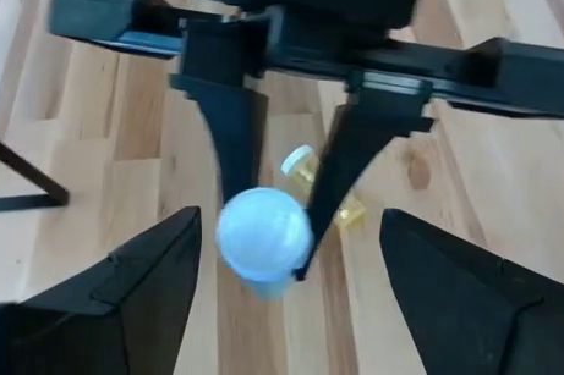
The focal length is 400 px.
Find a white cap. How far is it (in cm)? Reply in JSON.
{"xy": [264, 233], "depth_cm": 10.6}
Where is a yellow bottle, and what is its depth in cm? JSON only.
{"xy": [300, 165], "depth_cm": 28.3}
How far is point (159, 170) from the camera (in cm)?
30.3
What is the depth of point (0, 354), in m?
0.035
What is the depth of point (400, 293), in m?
0.095
